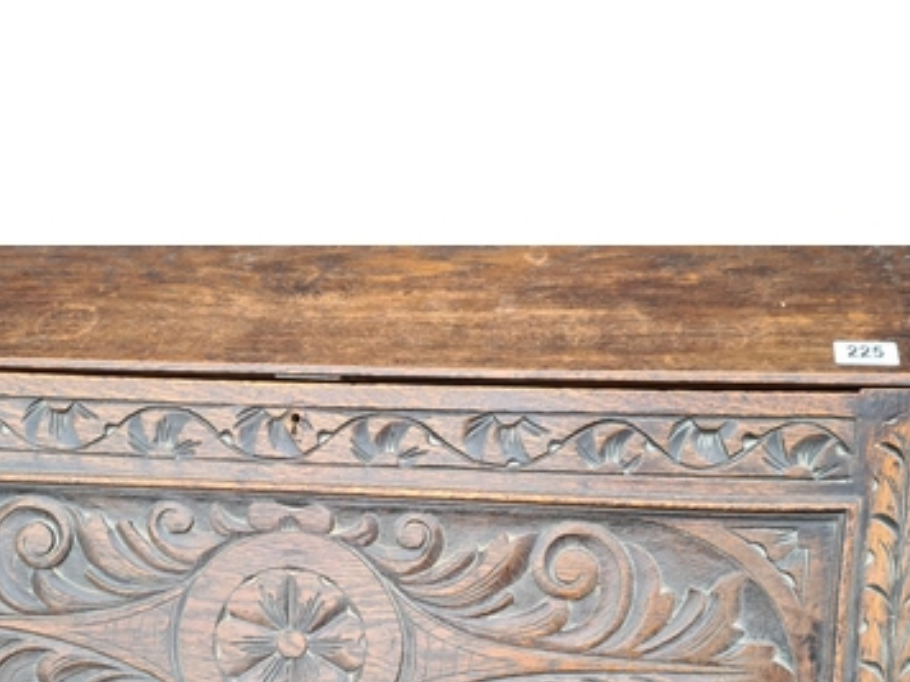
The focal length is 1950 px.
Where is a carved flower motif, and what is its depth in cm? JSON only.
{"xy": [290, 642], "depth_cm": 134.5}
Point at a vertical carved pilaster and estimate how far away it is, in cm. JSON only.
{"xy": [898, 680], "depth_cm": 127.1}
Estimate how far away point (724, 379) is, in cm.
126.8
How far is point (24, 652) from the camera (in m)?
1.385
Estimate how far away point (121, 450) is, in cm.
134.7
